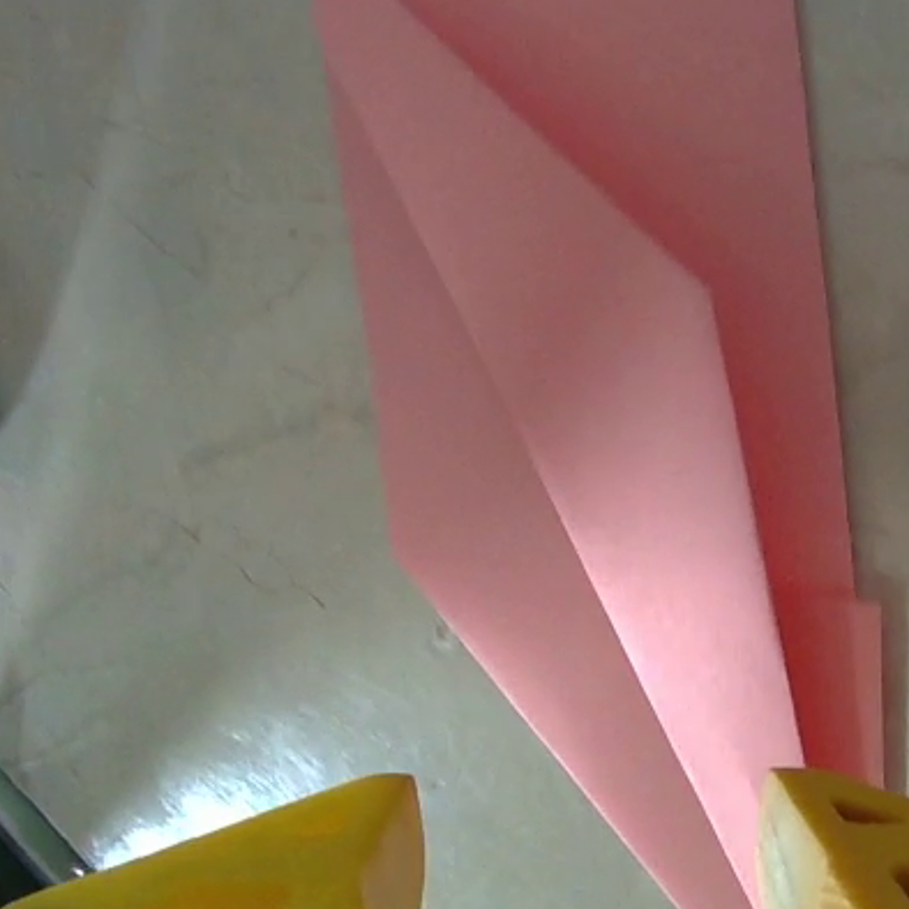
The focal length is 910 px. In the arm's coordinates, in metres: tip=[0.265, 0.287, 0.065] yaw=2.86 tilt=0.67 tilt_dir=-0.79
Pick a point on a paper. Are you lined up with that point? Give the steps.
Paper: at (571, 114)
Where the gripper would land if it went straight down: (789, 668)
Gap right in the picture ≈ -0.037 m
Gap up in the picture ≈ 0.086 m
Picture right, in the arm's axes = (cos(yaw), sin(yaw)) = (cos(2.86), sin(2.86)) = (-0.961, 0.278)
Picture up, in the arm's axes = (-sin(yaw), cos(yaw)) = (-0.278, -0.961)
Move = gap right * picture right + gap up * picture up = -0.037 * (-0.961, 0.278) + 0.086 * (-0.278, -0.961) = (0.012, -0.093) m
Target = tip + move = (0.265, 0.287) + (0.012, -0.093) = (0.277, 0.194) m
Length of the move = sqrt(0.012^2 + (-0.093)^2) = 0.094 m
Lined up (within 0.02 m)? 0.094 >= 0.02, so no
